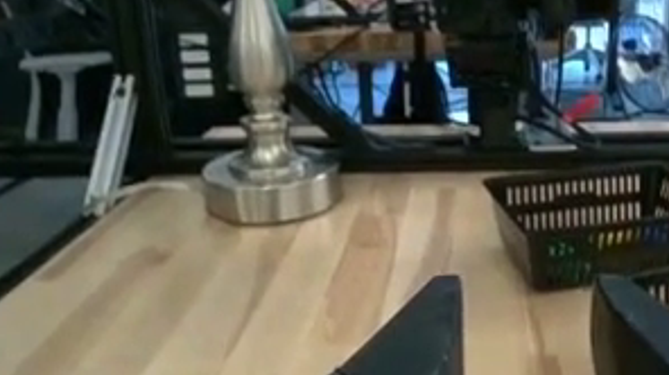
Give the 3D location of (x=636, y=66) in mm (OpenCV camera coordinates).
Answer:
(1522, -616, 3533)

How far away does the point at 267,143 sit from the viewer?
0.688m

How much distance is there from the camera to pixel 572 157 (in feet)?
2.396

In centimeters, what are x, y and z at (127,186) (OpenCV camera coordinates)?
(-20.0, -0.1, 78.2)

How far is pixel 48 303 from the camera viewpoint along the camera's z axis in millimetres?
554

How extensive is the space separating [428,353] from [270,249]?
53.3 cm

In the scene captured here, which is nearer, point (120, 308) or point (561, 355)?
point (561, 355)

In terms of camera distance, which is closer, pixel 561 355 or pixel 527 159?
pixel 561 355

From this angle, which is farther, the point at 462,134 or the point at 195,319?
the point at 462,134

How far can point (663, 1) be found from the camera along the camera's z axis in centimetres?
356.8

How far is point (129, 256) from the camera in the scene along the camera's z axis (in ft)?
2.028

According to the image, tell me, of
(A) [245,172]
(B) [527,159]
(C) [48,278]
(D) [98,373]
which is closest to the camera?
(D) [98,373]

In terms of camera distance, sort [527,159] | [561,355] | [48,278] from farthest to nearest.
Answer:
[527,159] → [48,278] → [561,355]

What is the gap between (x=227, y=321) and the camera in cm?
50.3

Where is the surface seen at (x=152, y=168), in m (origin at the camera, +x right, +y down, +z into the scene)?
(-0.183, -0.020, 0.813)

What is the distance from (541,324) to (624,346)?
0.387 meters

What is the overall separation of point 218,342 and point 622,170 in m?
0.347

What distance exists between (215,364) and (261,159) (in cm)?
26.4

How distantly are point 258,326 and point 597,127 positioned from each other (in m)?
0.505

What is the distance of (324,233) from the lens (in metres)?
0.629

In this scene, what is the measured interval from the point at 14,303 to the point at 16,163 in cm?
31.9

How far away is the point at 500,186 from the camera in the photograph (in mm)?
567

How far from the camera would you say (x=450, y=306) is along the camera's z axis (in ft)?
0.318
